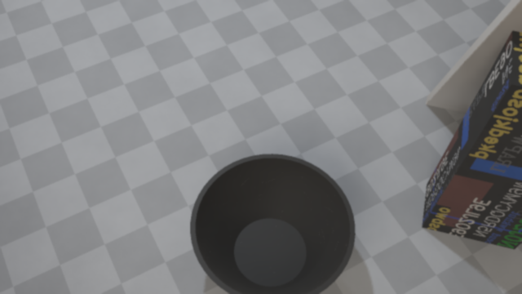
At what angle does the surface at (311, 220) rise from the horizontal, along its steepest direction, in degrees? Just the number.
59

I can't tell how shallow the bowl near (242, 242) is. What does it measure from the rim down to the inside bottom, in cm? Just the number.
4.9

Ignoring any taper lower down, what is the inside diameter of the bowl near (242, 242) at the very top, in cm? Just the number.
10.6

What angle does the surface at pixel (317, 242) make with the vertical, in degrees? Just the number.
32

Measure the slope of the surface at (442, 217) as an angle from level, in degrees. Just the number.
90

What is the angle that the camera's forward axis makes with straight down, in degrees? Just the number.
33

